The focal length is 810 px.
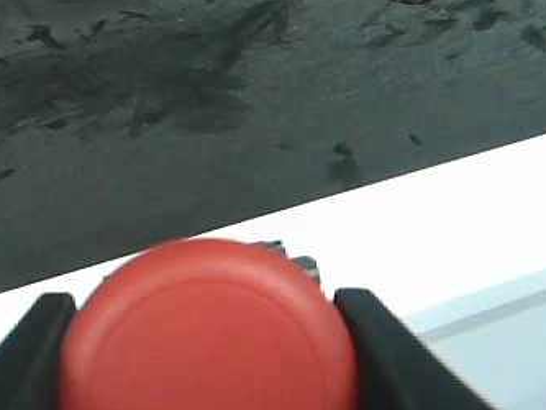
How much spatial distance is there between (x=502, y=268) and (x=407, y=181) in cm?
5.1

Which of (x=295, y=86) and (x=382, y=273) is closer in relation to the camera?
(x=382, y=273)

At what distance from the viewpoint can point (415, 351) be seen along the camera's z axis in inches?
3.97

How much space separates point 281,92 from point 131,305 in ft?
1.089

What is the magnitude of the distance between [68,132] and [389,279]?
6.83 inches

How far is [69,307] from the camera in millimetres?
109

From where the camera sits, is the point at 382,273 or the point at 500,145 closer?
the point at 382,273

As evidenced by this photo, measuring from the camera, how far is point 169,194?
1.210 feet

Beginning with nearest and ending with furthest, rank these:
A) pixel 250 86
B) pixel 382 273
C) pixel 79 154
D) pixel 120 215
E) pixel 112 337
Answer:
pixel 112 337 → pixel 382 273 → pixel 120 215 → pixel 79 154 → pixel 250 86

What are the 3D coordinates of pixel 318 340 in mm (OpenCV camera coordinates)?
(5, 16, 100)

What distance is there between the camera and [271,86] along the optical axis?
42.5cm

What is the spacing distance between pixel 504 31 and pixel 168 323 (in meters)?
0.412

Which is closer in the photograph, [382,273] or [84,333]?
[84,333]

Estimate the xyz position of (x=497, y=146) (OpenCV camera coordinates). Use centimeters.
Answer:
(10.8, -2.9, 40.4)

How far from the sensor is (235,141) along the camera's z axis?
0.395 metres

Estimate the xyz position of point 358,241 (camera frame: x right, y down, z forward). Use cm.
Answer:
(3.4, 1.4, 32.8)

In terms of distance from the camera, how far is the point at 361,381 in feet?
0.332

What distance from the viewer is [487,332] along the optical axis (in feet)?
1.218

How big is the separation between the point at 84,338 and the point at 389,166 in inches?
12.00

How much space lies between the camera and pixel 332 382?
0.328 ft

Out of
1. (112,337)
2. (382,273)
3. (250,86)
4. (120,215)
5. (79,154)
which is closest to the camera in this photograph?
(112,337)

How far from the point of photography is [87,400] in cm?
9.7
